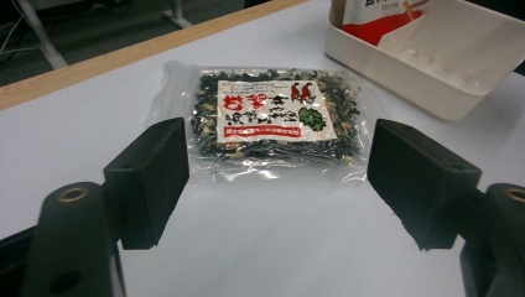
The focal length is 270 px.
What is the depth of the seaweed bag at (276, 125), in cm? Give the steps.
True size ≈ 24.0 cm
Edge pixels: (149, 117), (368, 131)
Size in the image = √((368 - 149)² + (131 - 117)²) = 219 px
Depth = focal length · true size / size in the image = 270 · 24.0 / 219 = 29.6 cm
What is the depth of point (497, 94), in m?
0.393
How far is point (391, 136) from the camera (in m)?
0.095
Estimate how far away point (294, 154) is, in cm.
26.0
